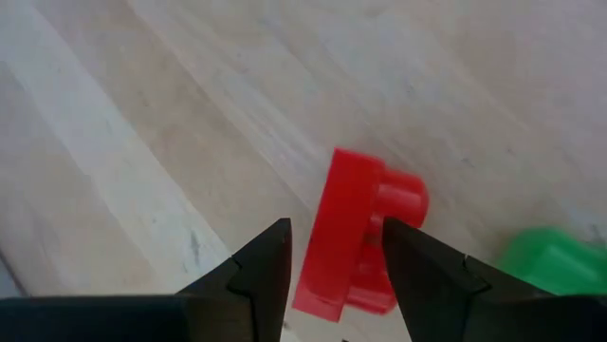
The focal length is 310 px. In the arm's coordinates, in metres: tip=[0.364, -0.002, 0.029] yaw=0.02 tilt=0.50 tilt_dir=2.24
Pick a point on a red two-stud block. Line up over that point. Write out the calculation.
Red two-stud block: at (372, 193)
Going straight down, the gripper lands at: (335, 226)
Error right in the picture ≈ 0.012 m
Error up in the picture ≈ 0.012 m
Picture right, in the arm's axes = (cos(yaw), sin(yaw)) = (cos(0.02), sin(0.02)) = (1.000, 0.020)
Picture up, in the arm's axes = (-sin(yaw), cos(yaw)) = (-0.020, 1.000)
Move = error right · picture right + error up · picture up = 0.012 · (1.000, 0.020) + 0.012 · (-0.020, 1.000) = (0.012, 0.012) m
New position = tip + move = (0.364, -0.002) + (0.012, 0.012) = (0.376, 0.010) m
Distance to move = √(0.012² + 0.012²) = 0.017 m
Lined up before moving (within 0.02 m)? 0.017 < 0.02, so yes
